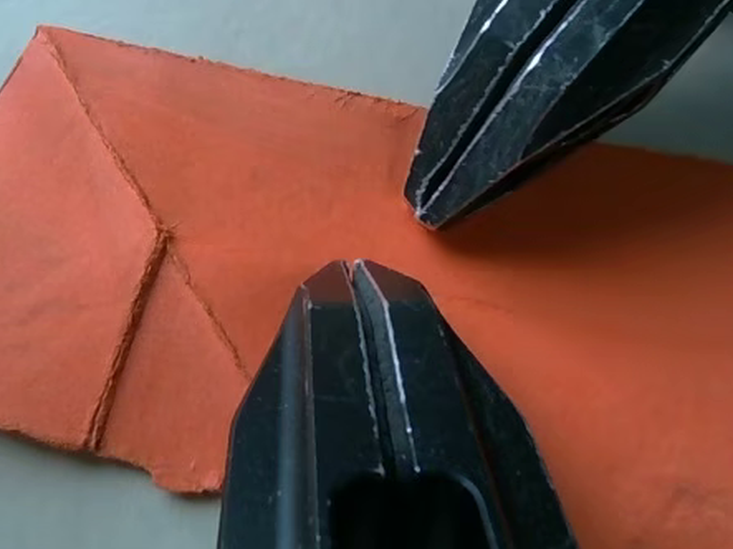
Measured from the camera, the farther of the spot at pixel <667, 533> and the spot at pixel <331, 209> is the spot at pixel <331, 209>.
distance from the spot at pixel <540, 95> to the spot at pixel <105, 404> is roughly 74 mm
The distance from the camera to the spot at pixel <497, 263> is 108 mm.
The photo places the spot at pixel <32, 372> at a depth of 90 mm.
